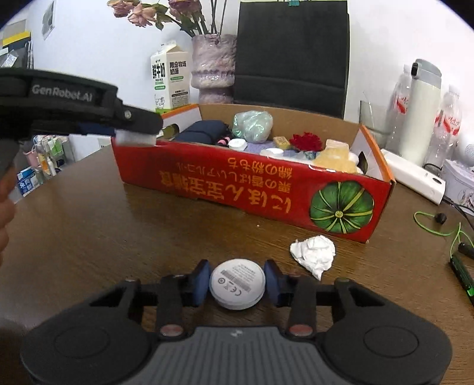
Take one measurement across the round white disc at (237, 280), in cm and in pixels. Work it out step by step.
Physical size ~ 3.2 cm
Opposite edges: (237, 258), (237, 310)
Size in the image = 310 - 258 = 52 px
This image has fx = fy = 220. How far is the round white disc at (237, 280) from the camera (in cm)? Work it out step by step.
Distance = focal length * physical size / size in the image = 220 * 3.2 / 52 = 13.5 cm
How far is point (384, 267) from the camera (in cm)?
16.6
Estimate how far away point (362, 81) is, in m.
0.39
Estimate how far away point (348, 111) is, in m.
0.45
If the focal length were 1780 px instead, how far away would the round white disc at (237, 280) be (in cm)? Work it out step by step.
Distance = focal length * physical size / size in the image = 1780 * 3.2 / 52 = 109.5 cm
